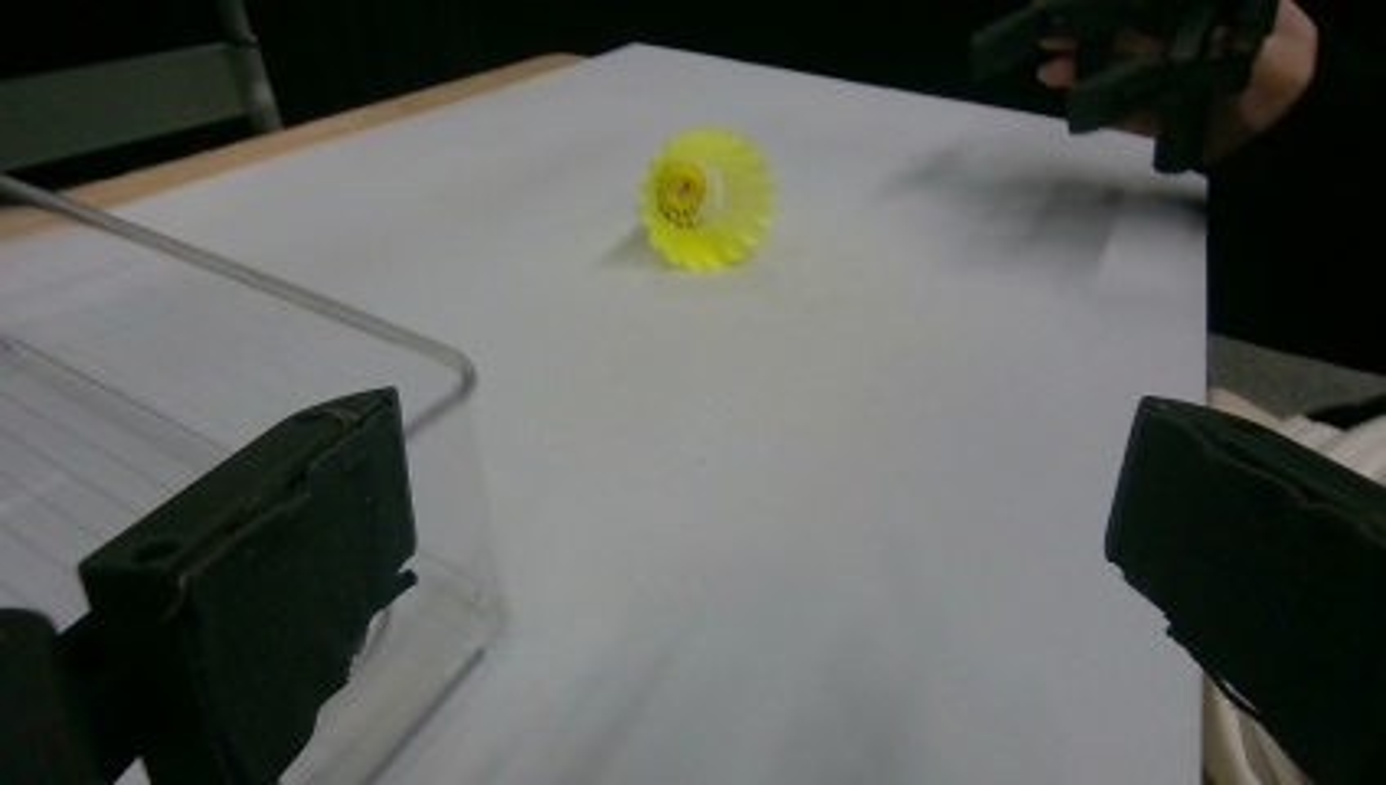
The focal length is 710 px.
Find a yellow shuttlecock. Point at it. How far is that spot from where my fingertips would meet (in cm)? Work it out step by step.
Where the fingertips would meet: at (753, 440), depth ≈ 11.4 cm
Yellow shuttlecock: at (710, 184), depth ≈ 33.3 cm
Ahead = object depth - fingertip depth = 33.3 - 11.4 = 21.9 cm
Right of the fingertips ≈ -0.1 cm
Down from the fingertips ≈ -10.5 cm
Straight-line distance = √(ahead² + right² + down²) = √(21.9² + (-0.1)² + (-10.5)²) = 24.3 cm
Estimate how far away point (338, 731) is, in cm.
15.7
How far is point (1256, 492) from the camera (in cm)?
7.0
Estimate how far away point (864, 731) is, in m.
0.17
